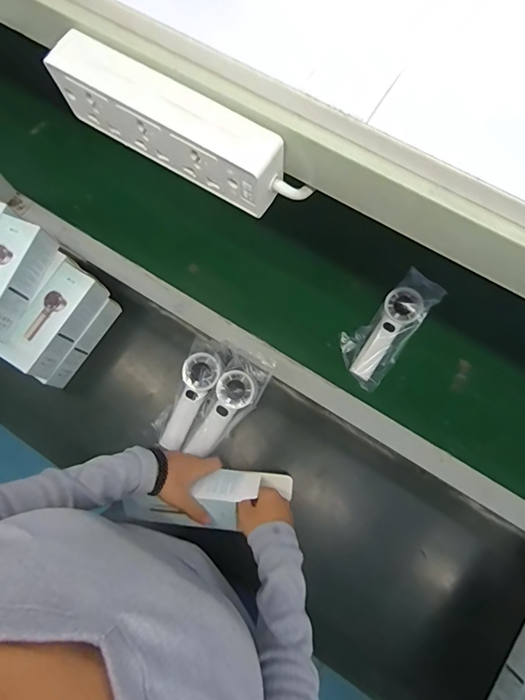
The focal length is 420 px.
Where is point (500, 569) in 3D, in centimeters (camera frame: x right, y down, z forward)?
(35.6, 32.8, 63.7)

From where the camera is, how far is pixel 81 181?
0.814m

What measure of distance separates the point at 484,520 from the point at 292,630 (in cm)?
37.1

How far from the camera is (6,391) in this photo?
2.337ft

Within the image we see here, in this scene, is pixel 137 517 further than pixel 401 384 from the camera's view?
No

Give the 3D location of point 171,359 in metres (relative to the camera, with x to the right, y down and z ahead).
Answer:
(-0.155, 0.015, 0.714)

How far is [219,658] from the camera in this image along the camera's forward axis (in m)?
0.267

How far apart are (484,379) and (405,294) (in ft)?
0.628

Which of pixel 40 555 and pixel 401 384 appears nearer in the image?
pixel 40 555

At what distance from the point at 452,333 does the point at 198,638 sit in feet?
1.930

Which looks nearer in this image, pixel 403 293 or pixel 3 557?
pixel 3 557

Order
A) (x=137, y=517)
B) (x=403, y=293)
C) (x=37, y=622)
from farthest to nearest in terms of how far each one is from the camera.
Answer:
(x=403, y=293)
(x=137, y=517)
(x=37, y=622)

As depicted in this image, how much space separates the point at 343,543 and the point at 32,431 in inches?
21.21

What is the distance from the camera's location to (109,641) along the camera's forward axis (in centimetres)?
23.4

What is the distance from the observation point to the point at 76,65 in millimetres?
263

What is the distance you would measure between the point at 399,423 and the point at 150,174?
0.649 metres

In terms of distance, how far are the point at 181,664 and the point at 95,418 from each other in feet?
1.670

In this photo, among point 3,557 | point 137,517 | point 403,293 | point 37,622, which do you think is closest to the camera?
point 37,622

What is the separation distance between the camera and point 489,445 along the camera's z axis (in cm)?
66.0

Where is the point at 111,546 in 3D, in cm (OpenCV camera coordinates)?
(-10.8, 14.0, 30.4)

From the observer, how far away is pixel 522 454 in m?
0.655

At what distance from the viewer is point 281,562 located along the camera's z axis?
0.476m

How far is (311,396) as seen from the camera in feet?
2.221
